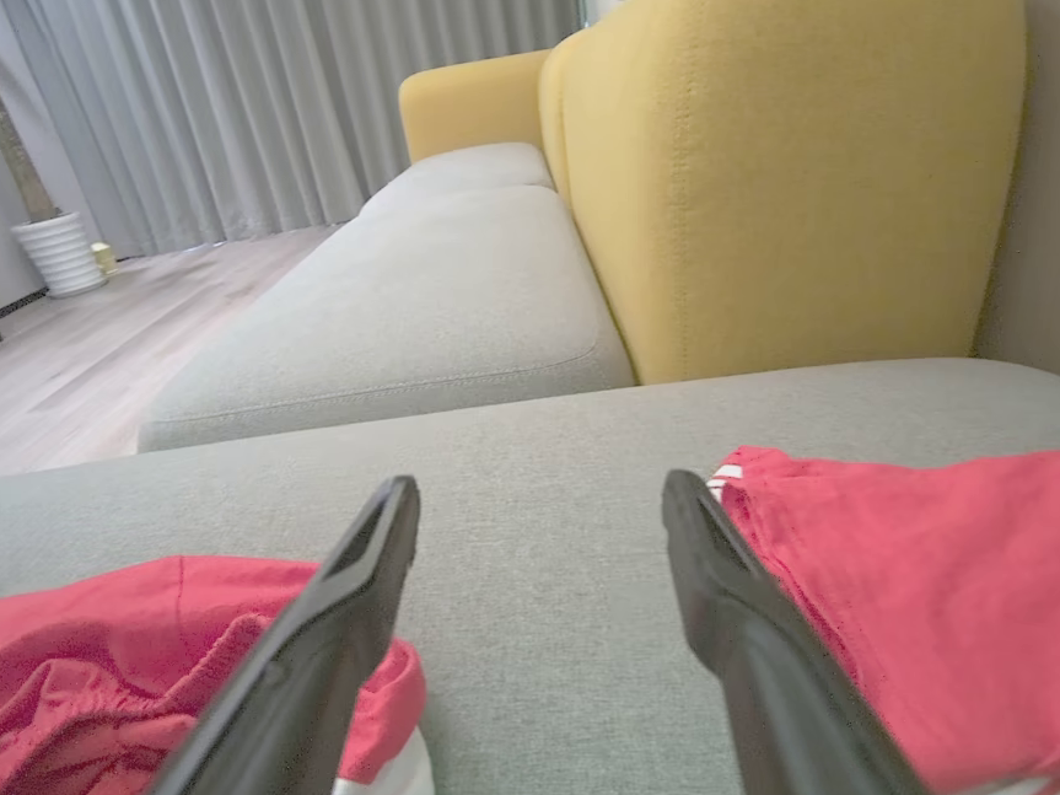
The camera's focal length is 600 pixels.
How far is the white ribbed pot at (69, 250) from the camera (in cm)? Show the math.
True span ~ 28.0 cm
Edge pixels: (34, 266), (89, 242)
Apparent span = sqrt((89 - 34)**2 + (266 - 242)**2) = 60 px
Distance from the camera = focal length * true span / apparent span = 600 * 28.0 / 60 = 280.0 cm
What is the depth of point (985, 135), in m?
0.467
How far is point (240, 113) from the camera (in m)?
3.351
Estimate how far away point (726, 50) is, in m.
0.447
